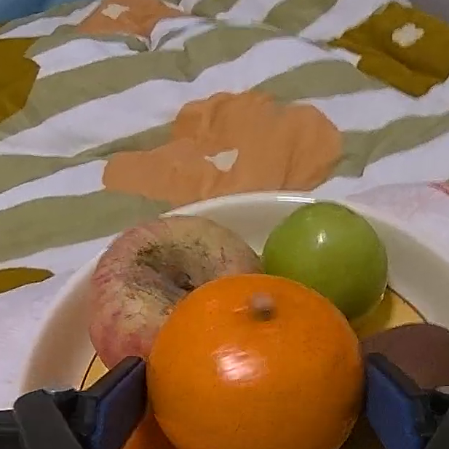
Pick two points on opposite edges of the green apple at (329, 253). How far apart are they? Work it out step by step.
Real span ≈ 5.2 cm
Edge pixels: (279, 223), (387, 288)
Span in the image = √((387 - 279)² + (288 - 223)²) = 126 px
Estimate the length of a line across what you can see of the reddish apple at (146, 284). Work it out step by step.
Real span ≈ 6.4 cm
Edge pixels: (88, 328), (223, 227)
Span in the image = √((223 - 88)² + (328 - 227)²) = 169 px
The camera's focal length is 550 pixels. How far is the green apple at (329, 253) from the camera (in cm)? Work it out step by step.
Depth = focal length · real span / span in the image = 550 · 5.2 / 126 = 22.7 cm
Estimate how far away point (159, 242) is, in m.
0.198
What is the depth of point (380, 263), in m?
0.217
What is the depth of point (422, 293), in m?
0.235
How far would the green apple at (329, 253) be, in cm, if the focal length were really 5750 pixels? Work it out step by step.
Depth = focal length · real span / span in the image = 5750 · 5.2 / 126 = 237.3 cm
